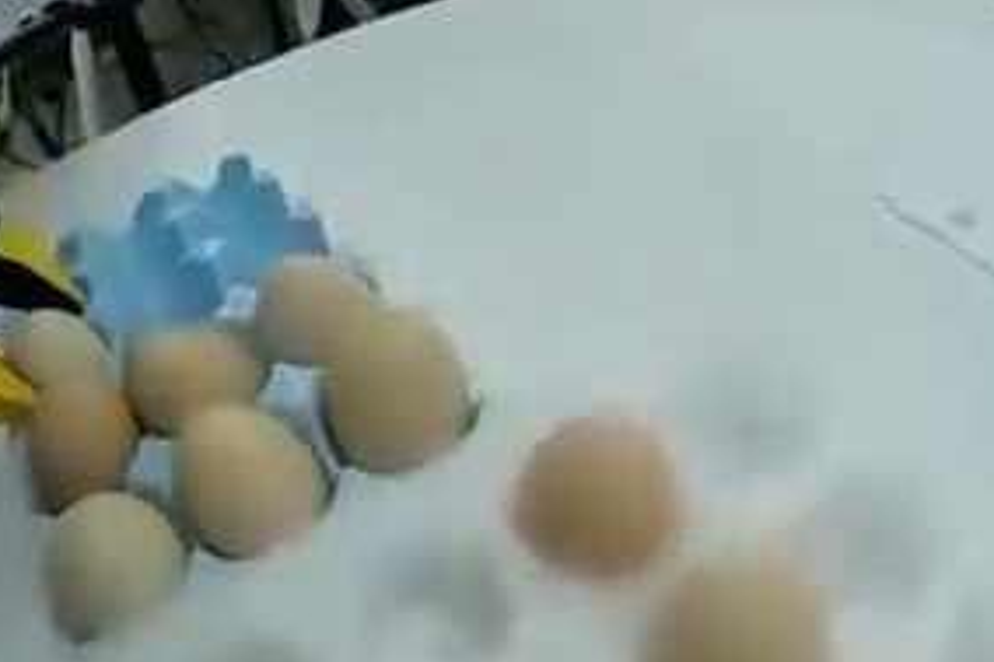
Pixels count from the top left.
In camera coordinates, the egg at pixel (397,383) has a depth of 205 mm.
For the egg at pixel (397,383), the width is 42 mm.
